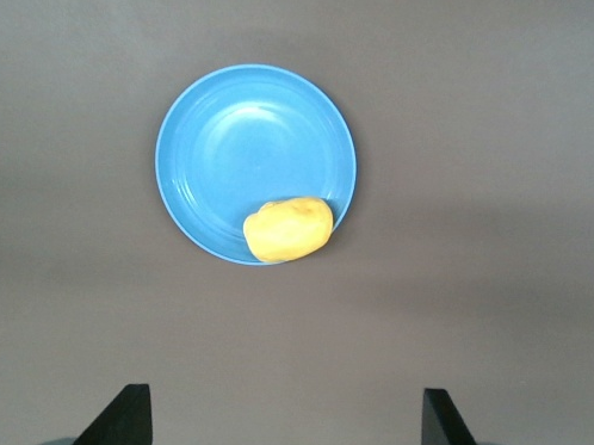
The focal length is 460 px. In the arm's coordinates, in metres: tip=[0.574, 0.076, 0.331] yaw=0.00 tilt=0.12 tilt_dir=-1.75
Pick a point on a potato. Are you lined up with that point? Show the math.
Potato: at (290, 229)
Going straight down, the gripper lands at: (313, 219)
Gap right in the image ≈ -0.022 m
Gap up in the image ≈ -0.008 m
Image right, in the arm's axes = (cos(yaw), sin(yaw)) = (cos(0.00), sin(0.00)) = (1.000, 0.000)
Image up, in the arm's axes = (-sin(yaw), cos(yaw)) = (0.000, 1.000)
Move = gap right · image right + gap up · image up = -0.022 · (1.000, 0.000) + (-0.008) · (0.000, 1.000) = (-0.022, -0.008) m
Target = tip + move = (0.574, 0.076) + (-0.022, -0.008) = (0.552, 0.068) m
Distance to move = √((-0.022)² + (-0.008)²) = 0.023 m
Lined up (within 0.02 m)? 0.023 ≥ 0.02, so no
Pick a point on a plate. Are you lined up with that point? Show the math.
Plate: at (253, 136)
Going straight down, the gripper lands at: (313, 219)
Gap right in the image ≈ -0.062 m
Gap up in the image ≈ 0.078 m
Image right, in the arm's axes = (cos(yaw), sin(yaw)) = (cos(0.00), sin(0.00)) = (1.000, 0.000)
Image up, in the arm's axes = (-sin(yaw), cos(yaw)) = (0.000, 1.000)
Move = gap right · image right + gap up · image up = -0.062 · (1.000, 0.000) + 0.078 · (0.000, 1.000) = (-0.062, 0.078) m
Target = tip + move = (0.574, 0.076) + (-0.062, 0.078) = (0.512, 0.154) m
Distance to move = √((-0.062)² + 0.078²) = 0.100 m
Lined up (within 0.02 m)? 0.100 ≥ 0.02, so no
